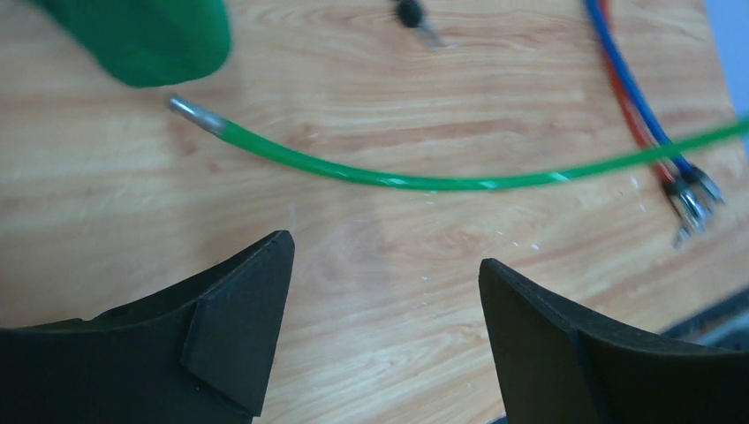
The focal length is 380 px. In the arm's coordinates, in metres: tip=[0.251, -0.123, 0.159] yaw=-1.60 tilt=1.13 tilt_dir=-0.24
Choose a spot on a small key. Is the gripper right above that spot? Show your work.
Small key: at (430, 39)
Spot straight below the gripper: (299, 277)
Error right in the image ≈ 0.109 m
Error up in the image ≈ 0.234 m
Image right, in the arm's axes = (cos(yaw), sin(yaw)) = (cos(-1.60), sin(-1.60)) = (-0.029, -1.000)
Image up, in the arm's axes = (-sin(yaw), cos(yaw)) = (1.000, -0.029)
Move = error right * image right + error up * image up = 0.109 * (-0.029, -1.000) + 0.234 * (1.000, -0.029) = (0.231, -0.116) m
Target = tip + move = (0.251, -0.123) + (0.231, -0.116) = (0.482, -0.239) m
Distance to move = sqrt(0.231^2 + (-0.116)^2) = 0.258 m
Lined up (within 0.02 m)? 0.258 >= 0.02, so no
